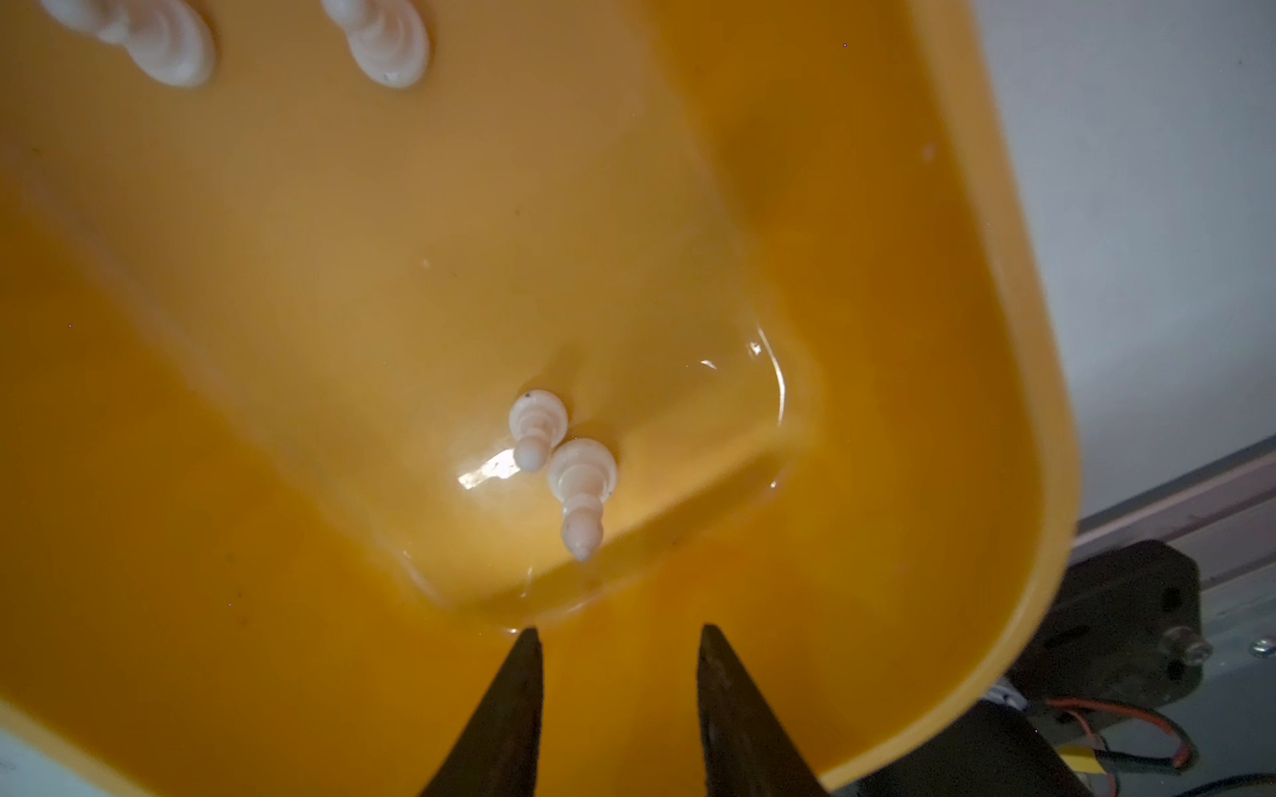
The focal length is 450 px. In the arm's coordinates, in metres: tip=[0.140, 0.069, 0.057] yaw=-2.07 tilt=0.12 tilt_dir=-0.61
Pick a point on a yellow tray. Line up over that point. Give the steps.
Yellow tray: pixel (680, 214)
Going straight down, the gripper lands at: (608, 518)
Offset right in the image ≈ 0.018 m
Offset up in the image ≈ 0.083 m
Image right, in the arm's axes = (cos(yaw), sin(yaw)) = (cos(-2.07), sin(-2.07)) = (-0.479, -0.878)
Image up, in the arm's axes = (-sin(yaw), cos(yaw)) = (0.878, -0.479)
Move = offset right × image right + offset up × image up = 0.018 × (-0.479, -0.878) + 0.083 × (0.878, -0.479) = (0.064, -0.056) m
Target = tip + move = (0.140, 0.069) + (0.064, -0.056) = (0.204, 0.013) m
Length of the move = √(0.064² + (-0.056)²) = 0.085 m
Lined up already (within 0.02 m)? 0.085 ≥ 0.02, so no
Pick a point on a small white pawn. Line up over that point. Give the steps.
Small white pawn: pixel (582, 466)
Going straight down, the gripper lands at: (608, 518)
Offset right in the image ≈ -0.007 m
Offset up in the image ≈ 0.022 m
Image right, in the arm's axes = (cos(yaw), sin(yaw)) = (cos(-2.07), sin(-2.07)) = (-0.479, -0.878)
Image up, in the arm's axes = (-sin(yaw), cos(yaw)) = (0.878, -0.479)
Move = offset right × image right + offset up × image up = -0.007 × (-0.479, -0.878) + 0.022 × (0.878, -0.479) = (0.023, -0.004) m
Target = tip + move = (0.140, 0.069) + (0.023, -0.004) = (0.163, 0.065) m
Length of the move = √(0.023² + (-0.004)²) = 0.023 m
Lined up already (within 0.02 m)? 0.023 ≥ 0.02, so no
